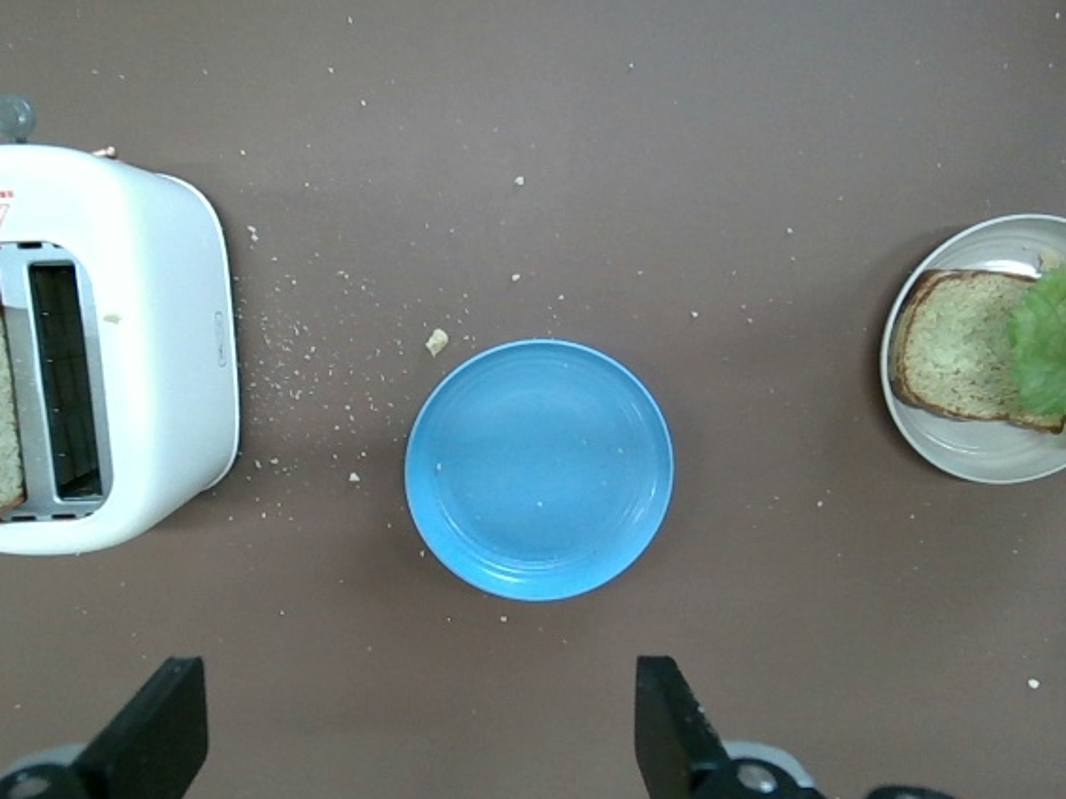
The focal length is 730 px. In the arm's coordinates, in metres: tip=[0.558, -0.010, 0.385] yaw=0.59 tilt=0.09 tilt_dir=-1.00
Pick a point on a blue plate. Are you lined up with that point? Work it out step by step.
Blue plate: at (541, 449)
Where the gripper would land: (456, 391)
Error right in the image ≈ 0.062 m
Error up in the image ≈ -0.048 m
Image right, in the arm's axes = (cos(yaw), sin(yaw)) = (cos(0.59), sin(0.59)) = (0.831, 0.556)
Image up, in the arm's axes = (-sin(yaw), cos(yaw)) = (-0.556, 0.831)
Move = error right × image right + error up × image up = 0.062 × (0.831, 0.556) + (-0.048) × (-0.556, 0.831) = (0.078, -0.005) m
Target = tip + move = (0.558, -0.010) + (0.078, -0.005) = (0.636, -0.015) m
Distance to move = √(0.078² + (-0.005)²) = 0.078 m
Lined up (within 0.02 m)? 0.078 ≥ 0.02, so no
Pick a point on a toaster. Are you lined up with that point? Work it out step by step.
Toaster: at (100, 255)
Where the gripper would land: (456, 391)
Error right in the image ≈ -0.178 m
Error up in the image ≈ 0.100 m
Image right, in the arm's axes = (cos(yaw), sin(yaw)) = (cos(0.59), sin(0.59)) = (0.831, 0.556)
Image up, in the arm's axes = (-sin(yaw), cos(yaw)) = (-0.556, 0.831)
Move = error right × image right + error up × image up = -0.178 × (0.831, 0.556) + 0.100 × (-0.556, 0.831) = (-0.204, -0.016) m
Target = tip + move = (0.558, -0.010) + (-0.204, -0.016) = (0.354, -0.026) m
Distance to move = √((-0.204)² + (-0.016)²) = 0.205 m
Lined up (within 0.02 m)? 0.205 ≥ 0.02, so no
